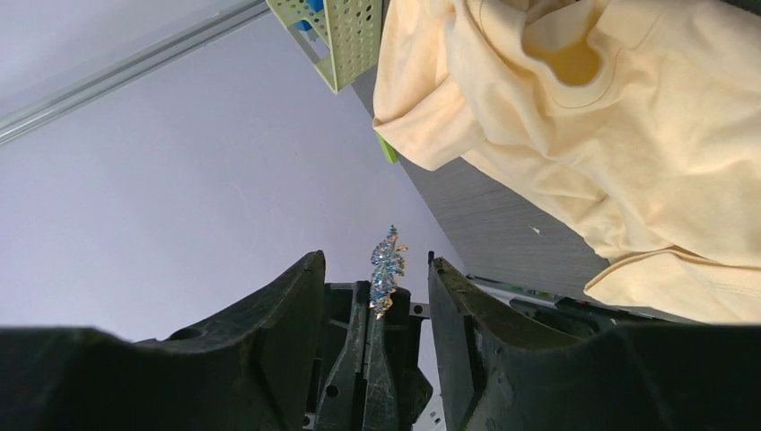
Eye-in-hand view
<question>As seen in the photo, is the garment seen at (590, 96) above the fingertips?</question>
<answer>yes</answer>
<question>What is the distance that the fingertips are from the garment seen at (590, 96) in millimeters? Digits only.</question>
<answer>171</answer>
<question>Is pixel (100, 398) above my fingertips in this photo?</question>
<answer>no</answer>
